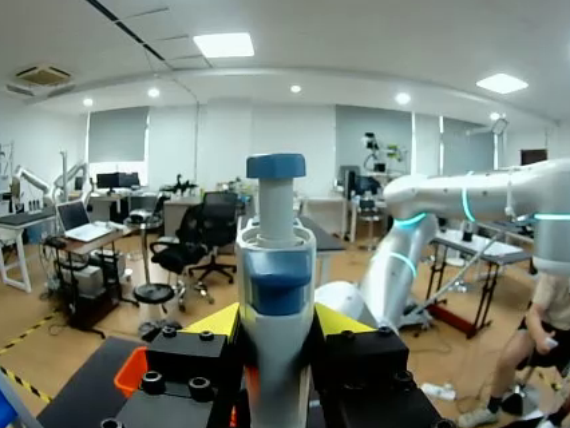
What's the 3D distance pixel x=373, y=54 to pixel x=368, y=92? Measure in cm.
137.8 cm.

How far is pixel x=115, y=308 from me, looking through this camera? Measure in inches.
84.2 in.

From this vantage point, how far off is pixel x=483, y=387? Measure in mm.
1255 mm.

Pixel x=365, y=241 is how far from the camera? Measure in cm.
497.0 cm.

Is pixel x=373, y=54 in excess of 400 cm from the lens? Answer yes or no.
No.

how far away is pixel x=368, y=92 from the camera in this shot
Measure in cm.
414.7 cm.

